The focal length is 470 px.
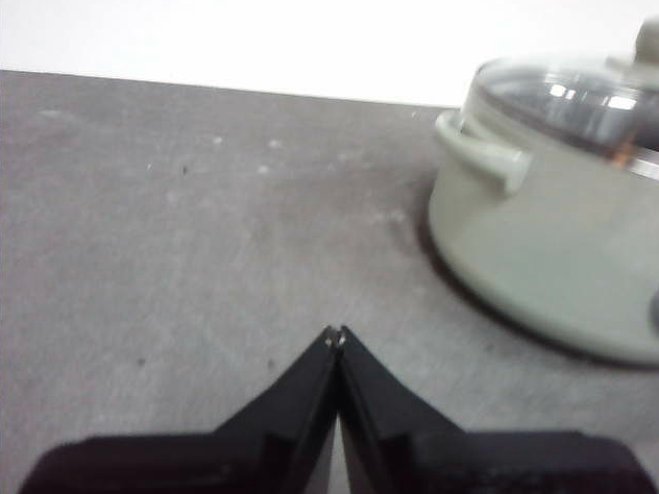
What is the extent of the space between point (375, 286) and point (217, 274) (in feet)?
0.382

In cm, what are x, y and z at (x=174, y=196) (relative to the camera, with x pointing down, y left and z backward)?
(-4.5, 13.8, -42.5)

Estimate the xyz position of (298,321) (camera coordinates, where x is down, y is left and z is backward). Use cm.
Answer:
(4.9, 2.0, -31.3)

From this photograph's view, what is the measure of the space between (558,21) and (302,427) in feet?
2.785

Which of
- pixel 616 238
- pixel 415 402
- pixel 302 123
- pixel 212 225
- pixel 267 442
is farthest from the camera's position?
pixel 302 123

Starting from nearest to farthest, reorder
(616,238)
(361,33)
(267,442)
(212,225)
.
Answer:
(267,442)
(616,238)
(212,225)
(361,33)

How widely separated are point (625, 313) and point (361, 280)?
0.557ft

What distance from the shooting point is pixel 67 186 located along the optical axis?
41.3 cm

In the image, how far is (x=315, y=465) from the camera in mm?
96

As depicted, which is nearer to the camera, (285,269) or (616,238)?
(616,238)

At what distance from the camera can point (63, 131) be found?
1.652ft

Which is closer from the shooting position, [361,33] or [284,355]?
[284,355]

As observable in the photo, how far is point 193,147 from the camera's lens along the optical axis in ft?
1.694

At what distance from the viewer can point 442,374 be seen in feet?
0.952

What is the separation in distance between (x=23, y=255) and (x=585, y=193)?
35.8cm

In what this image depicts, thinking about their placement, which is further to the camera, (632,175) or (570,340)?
(570,340)

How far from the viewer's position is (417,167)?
0.557m

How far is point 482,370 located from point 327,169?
29.2cm

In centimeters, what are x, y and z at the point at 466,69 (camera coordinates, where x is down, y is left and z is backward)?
(-28.6, -22.1, -76.1)

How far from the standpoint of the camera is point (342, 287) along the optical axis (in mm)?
349

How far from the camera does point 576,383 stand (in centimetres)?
29.8

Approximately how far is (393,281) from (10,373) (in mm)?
246

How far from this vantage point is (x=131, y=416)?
24.0cm
